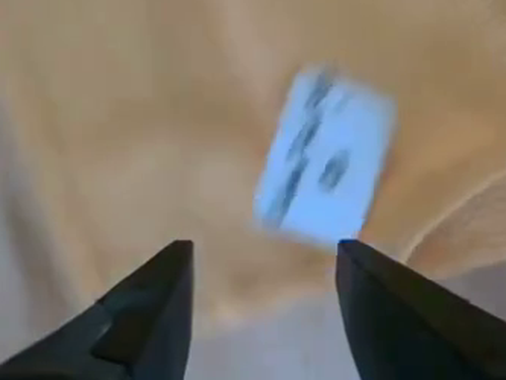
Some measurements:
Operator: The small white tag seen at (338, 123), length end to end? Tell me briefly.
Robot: I'd say 5.9 centimeters.
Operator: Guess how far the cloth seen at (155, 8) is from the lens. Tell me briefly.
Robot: I'd say 17.8 centimeters.
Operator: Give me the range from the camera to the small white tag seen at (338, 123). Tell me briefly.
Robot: It's about 17.2 centimeters away.
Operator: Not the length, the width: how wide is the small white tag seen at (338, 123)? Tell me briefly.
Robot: About 3.9 centimeters across.
